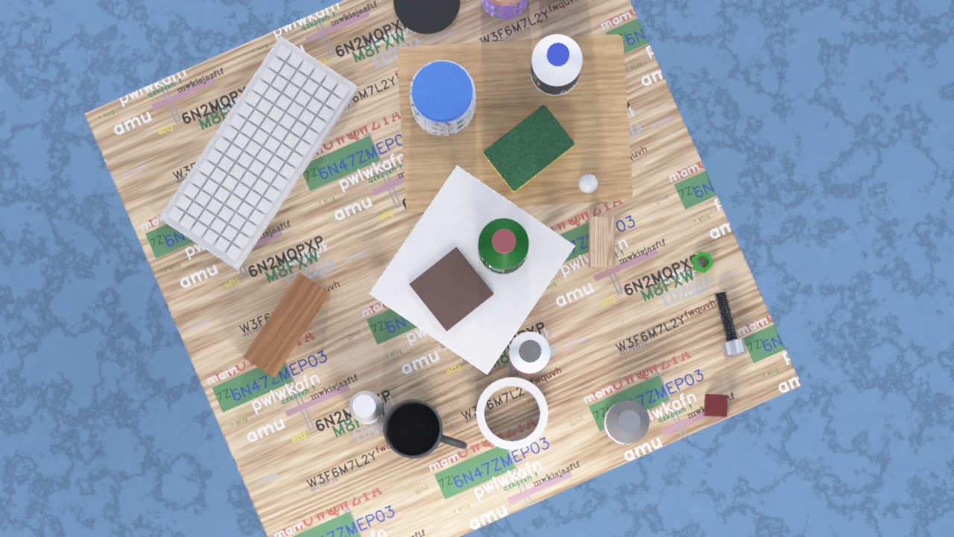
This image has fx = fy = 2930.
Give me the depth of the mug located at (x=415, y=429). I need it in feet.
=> About 13.1 feet.
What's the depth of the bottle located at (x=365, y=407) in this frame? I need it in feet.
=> About 12.8 feet.
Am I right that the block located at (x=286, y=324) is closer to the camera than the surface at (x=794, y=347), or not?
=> Yes.
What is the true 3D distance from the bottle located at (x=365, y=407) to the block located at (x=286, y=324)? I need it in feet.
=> About 0.6 feet.
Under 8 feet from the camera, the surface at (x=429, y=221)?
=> No.
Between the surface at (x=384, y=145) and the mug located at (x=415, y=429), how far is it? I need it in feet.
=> About 1.3 feet.
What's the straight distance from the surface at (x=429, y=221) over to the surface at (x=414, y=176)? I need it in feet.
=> About 0.7 feet.
